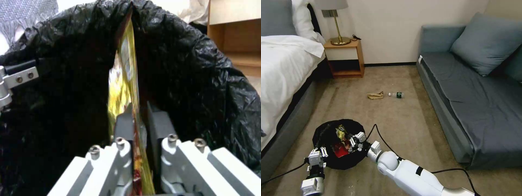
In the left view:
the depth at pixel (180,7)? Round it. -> 32 in
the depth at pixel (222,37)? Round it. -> 46 in
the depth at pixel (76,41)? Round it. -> 7 in
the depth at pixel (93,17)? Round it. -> 6 in
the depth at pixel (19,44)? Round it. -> 6 in
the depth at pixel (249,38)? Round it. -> 42 in
